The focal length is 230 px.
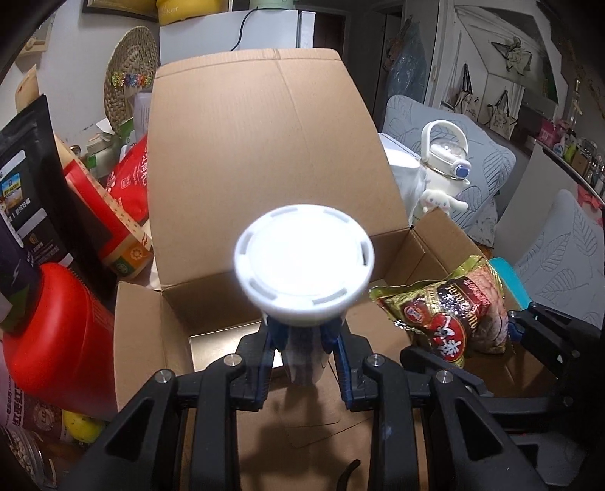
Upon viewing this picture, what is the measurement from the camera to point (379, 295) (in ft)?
0.38

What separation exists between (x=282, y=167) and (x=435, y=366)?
0.18 meters

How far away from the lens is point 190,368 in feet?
0.52

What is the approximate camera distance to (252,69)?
185mm

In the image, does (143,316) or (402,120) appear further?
(402,120)

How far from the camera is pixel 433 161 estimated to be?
0.954 feet

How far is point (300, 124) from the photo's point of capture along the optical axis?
0.19 metres

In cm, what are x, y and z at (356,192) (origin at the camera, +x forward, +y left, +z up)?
(19.9, -5.0, 5.6)

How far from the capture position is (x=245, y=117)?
0.18m

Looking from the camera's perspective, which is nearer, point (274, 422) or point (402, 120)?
point (274, 422)

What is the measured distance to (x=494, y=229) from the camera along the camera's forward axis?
1.23 m

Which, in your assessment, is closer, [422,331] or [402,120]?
[422,331]

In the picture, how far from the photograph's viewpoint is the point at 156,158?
0.511 feet

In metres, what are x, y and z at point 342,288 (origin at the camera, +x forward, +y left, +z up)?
(0.062, -0.011, -0.009)

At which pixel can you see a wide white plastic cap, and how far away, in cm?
[304,264], 6.7 cm

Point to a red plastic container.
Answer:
(57,332)

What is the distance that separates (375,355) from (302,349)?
30 mm

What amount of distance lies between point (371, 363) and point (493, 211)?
6.050 ft

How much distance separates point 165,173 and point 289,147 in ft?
0.35
